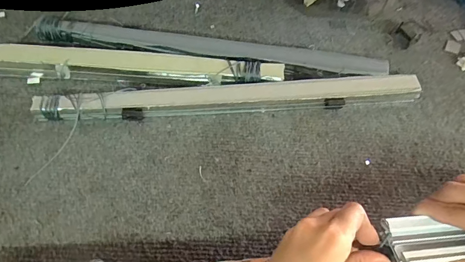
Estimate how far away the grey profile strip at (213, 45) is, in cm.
40.4
